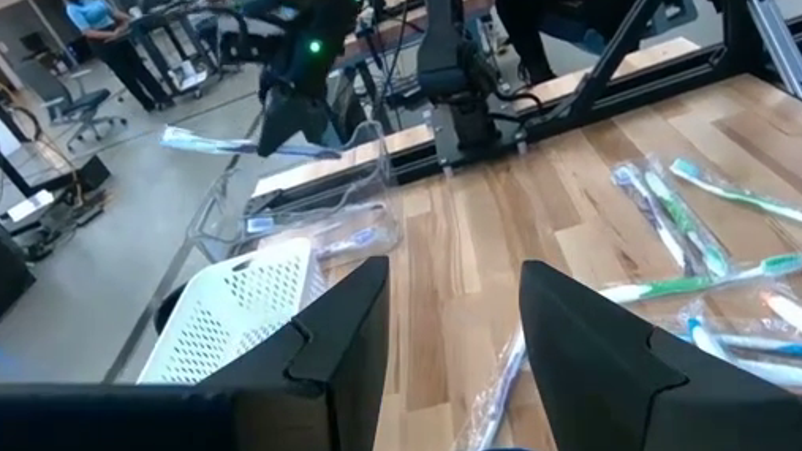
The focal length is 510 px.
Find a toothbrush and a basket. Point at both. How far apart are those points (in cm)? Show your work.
Toothbrush: pixel (715, 260), depth ≈ 43.2 cm
Basket: pixel (247, 293), depth ≈ 57.5 cm
Offset across the image ≈ 44.6 cm
Depth offset = 57.5 - 43.2 = 14.3 cm
Distance = √(offset across the image² + depth offset²) = √(44.6² + 14.3²) = 46.8 cm
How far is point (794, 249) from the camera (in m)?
0.420
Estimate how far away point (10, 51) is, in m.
4.820
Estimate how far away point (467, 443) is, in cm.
38.4
